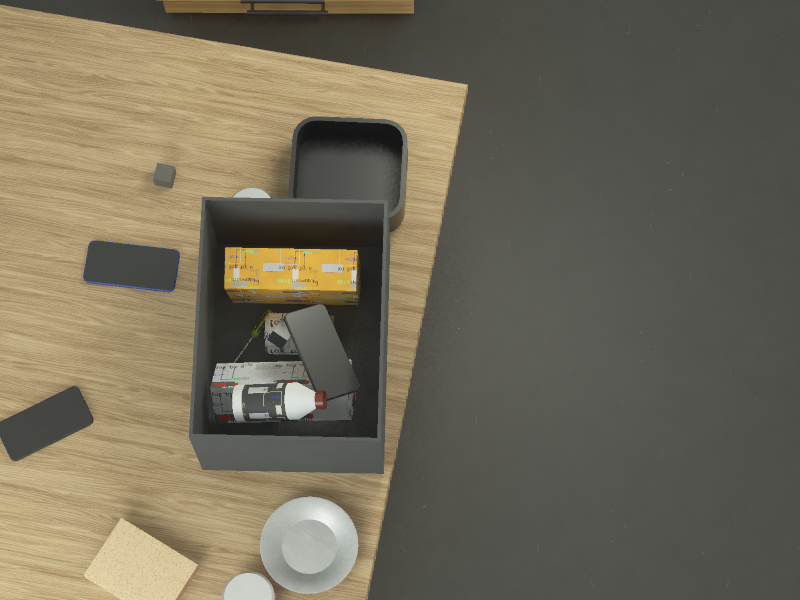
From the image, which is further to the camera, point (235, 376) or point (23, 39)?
point (23, 39)

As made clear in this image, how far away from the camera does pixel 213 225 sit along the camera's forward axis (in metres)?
3.741

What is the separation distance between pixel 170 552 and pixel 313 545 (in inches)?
9.16

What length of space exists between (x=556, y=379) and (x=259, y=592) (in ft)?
3.220

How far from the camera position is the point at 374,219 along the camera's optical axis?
12.113 ft

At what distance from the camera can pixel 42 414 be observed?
373.9 centimetres

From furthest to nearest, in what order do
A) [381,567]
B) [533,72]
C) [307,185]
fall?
[533,72] > [381,567] > [307,185]

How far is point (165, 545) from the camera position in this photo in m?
3.648

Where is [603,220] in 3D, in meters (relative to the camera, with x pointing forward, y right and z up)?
(4.476, 0.406, 0.158)

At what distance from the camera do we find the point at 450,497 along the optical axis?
4310 mm

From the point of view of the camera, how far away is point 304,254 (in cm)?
364.8

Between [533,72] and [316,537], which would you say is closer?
[316,537]

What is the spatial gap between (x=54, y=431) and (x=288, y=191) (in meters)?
0.559

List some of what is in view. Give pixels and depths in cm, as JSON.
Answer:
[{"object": "screwdriver", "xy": [256, 330], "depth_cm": 377.0}, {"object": "cube", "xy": [164, 175], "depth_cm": 384.1}]

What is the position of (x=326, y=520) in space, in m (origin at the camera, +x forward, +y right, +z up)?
(3.679, -0.120, -0.361)

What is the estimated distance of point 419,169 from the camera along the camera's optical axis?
3870 mm

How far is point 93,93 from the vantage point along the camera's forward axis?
3922 mm

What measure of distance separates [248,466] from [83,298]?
0.418 meters
